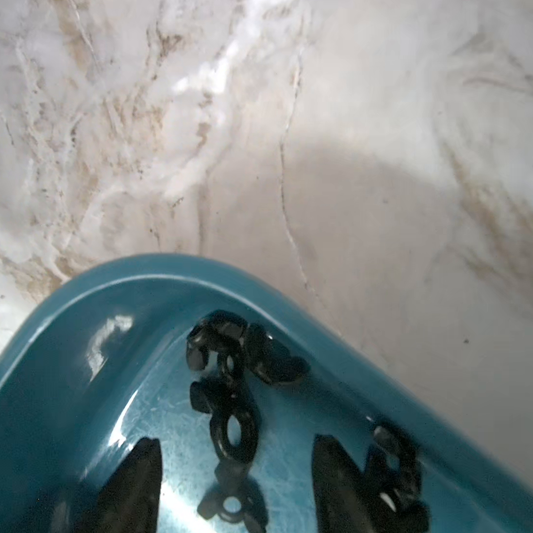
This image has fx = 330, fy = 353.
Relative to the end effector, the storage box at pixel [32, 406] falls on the left.
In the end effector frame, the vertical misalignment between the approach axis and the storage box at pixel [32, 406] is 0.5 inches up.
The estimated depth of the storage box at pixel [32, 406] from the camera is 3.7 inches.
